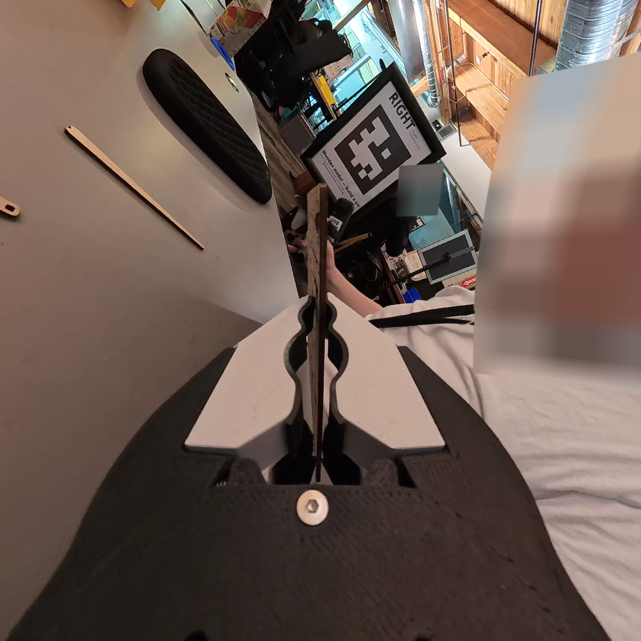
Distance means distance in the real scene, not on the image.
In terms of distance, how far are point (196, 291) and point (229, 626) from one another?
0.657 ft

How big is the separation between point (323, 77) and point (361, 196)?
14.178 feet

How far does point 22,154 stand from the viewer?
5.65 inches

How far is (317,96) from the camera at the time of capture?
12.621 ft

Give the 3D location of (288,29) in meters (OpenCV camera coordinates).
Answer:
(-0.187, -1.686, 1.560)

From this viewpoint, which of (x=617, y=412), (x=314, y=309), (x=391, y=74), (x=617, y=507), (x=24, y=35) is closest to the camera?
(x=314, y=309)

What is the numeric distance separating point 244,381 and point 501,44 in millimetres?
6072

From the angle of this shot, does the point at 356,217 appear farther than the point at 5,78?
Yes

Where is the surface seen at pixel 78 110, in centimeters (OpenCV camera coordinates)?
(-16.8, -14.6, 18.7)

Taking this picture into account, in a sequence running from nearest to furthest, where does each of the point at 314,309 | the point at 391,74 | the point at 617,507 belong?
the point at 314,309, the point at 617,507, the point at 391,74

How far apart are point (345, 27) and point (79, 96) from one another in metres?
7.126

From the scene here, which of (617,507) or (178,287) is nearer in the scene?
(178,287)

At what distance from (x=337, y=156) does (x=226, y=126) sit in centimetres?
48.5

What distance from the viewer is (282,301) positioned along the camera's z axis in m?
0.321

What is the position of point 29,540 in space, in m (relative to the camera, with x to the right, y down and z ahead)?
(-0.100, 0.075, 0.092)

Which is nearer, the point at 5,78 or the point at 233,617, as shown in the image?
the point at 233,617

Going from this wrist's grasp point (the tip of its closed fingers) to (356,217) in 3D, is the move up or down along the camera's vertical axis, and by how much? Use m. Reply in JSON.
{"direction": "up", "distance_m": 0.292}

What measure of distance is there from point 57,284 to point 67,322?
0.020 m

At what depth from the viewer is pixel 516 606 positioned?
3.9 cm

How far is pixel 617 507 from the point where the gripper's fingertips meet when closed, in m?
0.331

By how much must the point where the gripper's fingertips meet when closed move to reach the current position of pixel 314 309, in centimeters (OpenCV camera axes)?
(-0.2, 0.9, -2.3)

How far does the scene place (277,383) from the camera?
8.2 centimetres

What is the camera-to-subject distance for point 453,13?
454.9cm

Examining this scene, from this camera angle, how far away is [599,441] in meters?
0.259

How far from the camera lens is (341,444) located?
0.240 ft

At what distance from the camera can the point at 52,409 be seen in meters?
0.111

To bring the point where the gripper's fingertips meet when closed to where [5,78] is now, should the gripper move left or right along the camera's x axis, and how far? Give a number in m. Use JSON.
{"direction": "left", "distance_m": 0.178}
